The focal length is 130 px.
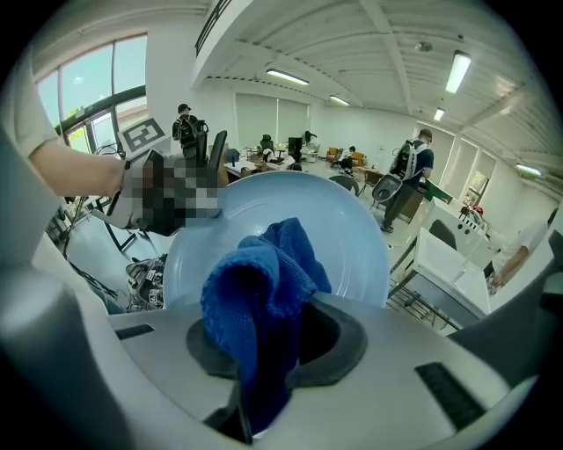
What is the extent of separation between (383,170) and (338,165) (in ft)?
5.672

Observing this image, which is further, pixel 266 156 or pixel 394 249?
pixel 266 156

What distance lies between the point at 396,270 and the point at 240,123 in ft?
16.415

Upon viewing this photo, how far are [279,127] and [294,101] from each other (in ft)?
3.950

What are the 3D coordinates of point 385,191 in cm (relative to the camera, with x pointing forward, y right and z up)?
(152.5, 147.9, 44.0)

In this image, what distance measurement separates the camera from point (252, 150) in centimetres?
412.7

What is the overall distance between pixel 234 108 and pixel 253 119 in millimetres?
755

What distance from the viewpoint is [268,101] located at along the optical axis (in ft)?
11.461

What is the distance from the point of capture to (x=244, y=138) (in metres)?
3.825

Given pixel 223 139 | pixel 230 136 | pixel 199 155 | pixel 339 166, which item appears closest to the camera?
pixel 223 139

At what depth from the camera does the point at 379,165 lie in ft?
13.271

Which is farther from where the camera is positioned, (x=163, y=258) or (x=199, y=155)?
(x=199, y=155)

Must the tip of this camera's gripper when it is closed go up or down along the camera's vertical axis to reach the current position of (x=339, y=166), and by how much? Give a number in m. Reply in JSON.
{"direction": "up", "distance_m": 2.203}

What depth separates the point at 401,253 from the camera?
4.698ft

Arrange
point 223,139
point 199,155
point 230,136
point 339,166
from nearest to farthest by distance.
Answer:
point 223,139
point 199,155
point 230,136
point 339,166

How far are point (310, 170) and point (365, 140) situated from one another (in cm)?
269.6

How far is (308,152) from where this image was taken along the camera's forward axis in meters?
4.659

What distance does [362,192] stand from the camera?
3033mm

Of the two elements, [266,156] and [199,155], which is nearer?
[199,155]

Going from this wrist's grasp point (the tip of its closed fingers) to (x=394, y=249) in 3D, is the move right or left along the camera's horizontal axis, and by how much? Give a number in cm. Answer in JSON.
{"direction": "right", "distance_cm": 163.6}

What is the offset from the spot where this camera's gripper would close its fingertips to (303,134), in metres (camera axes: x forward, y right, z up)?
(4.842, 1.012, 3.812)

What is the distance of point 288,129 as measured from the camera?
4.492m

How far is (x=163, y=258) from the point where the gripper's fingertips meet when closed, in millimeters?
1338

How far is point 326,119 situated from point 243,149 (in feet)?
12.417

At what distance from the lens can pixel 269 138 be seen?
375.0 cm

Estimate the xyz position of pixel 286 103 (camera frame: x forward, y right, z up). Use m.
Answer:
(3.816, 0.255, 4.319)

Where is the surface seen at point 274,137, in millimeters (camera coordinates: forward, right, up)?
(4412, -194, 3161)
